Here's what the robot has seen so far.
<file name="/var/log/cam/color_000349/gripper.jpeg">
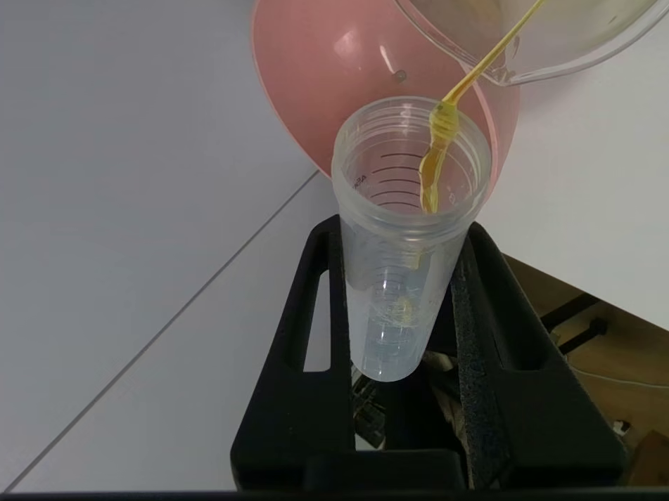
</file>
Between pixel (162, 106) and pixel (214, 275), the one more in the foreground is pixel (162, 106).
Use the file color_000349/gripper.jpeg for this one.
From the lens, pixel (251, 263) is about 429 mm away.
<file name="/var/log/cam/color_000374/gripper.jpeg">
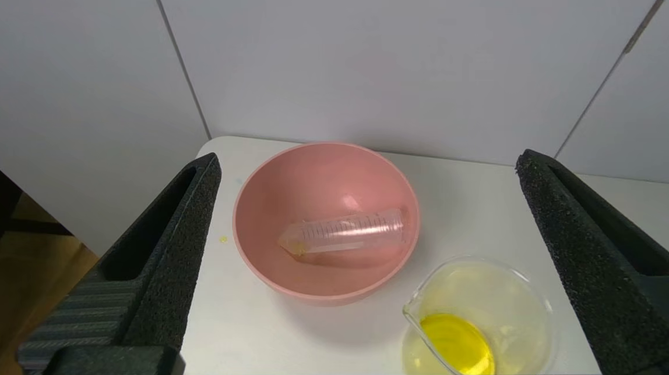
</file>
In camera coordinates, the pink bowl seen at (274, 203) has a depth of 353 mm.
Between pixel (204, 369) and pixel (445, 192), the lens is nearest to pixel (204, 369).
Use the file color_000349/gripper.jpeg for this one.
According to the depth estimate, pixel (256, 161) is 378 mm from the camera.
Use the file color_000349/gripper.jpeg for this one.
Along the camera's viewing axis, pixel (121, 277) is 322 mm out.
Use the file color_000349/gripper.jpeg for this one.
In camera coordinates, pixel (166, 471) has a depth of 440 mm.
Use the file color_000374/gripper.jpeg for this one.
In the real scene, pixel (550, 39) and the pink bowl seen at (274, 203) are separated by 274 mm, point to point.
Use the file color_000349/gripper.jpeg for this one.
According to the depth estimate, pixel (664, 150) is 218 mm from the camera.
